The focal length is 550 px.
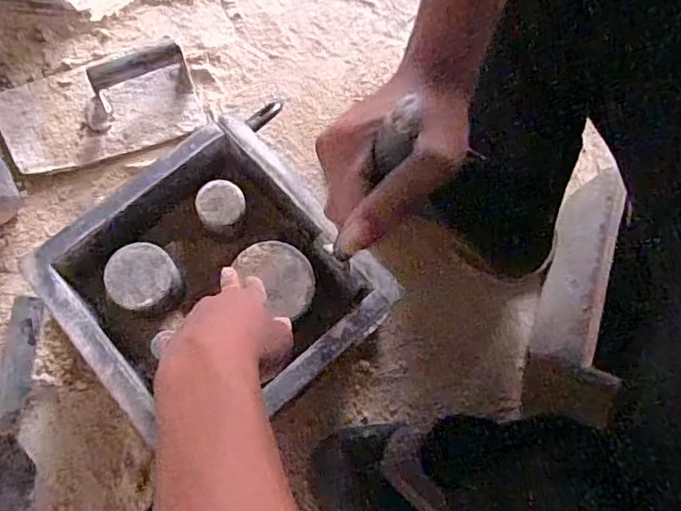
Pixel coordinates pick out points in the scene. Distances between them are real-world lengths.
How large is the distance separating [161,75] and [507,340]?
19.53 inches

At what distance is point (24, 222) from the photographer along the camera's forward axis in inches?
22.83

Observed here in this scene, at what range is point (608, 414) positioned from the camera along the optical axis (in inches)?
18.09

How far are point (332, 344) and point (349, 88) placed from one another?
1.160 ft

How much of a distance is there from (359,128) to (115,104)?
1.452 feet

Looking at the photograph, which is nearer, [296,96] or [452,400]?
[452,400]

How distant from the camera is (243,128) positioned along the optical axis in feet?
1.679

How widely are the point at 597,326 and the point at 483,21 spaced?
11.36 inches

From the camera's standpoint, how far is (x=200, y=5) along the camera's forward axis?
690mm

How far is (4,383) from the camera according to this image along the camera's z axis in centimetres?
50.8

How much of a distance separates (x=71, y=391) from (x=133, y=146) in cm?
27.7

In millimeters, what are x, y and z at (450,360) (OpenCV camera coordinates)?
(113, 109, 599)

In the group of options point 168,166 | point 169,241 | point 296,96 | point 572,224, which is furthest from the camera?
point 296,96

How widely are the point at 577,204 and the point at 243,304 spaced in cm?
40.5

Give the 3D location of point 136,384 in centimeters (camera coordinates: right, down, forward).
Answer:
(-16.6, 10.5, 43.8)

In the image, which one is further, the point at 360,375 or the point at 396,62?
the point at 396,62

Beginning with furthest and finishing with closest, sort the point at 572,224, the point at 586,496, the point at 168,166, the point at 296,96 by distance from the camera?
1. the point at 296,96
2. the point at 572,224
3. the point at 168,166
4. the point at 586,496

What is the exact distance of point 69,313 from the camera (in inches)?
17.56

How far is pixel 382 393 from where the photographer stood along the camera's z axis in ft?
1.893

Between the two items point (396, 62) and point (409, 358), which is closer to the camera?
point (409, 358)

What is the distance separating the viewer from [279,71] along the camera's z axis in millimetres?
677

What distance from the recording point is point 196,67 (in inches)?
25.83

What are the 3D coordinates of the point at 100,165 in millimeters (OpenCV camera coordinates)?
(-275, -103, 604)
